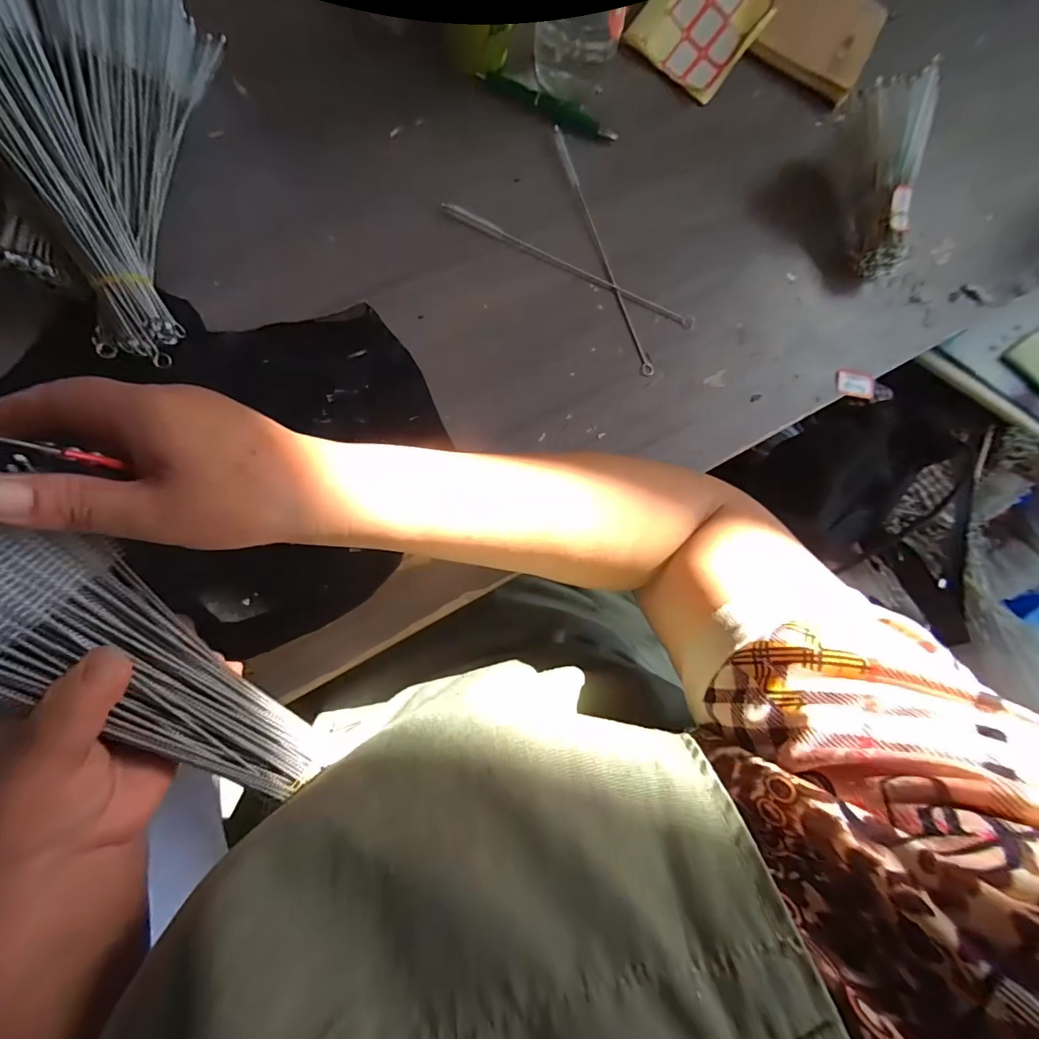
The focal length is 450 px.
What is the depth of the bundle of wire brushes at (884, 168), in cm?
38.8
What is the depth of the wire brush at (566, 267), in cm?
38.6
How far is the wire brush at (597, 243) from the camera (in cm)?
39.0
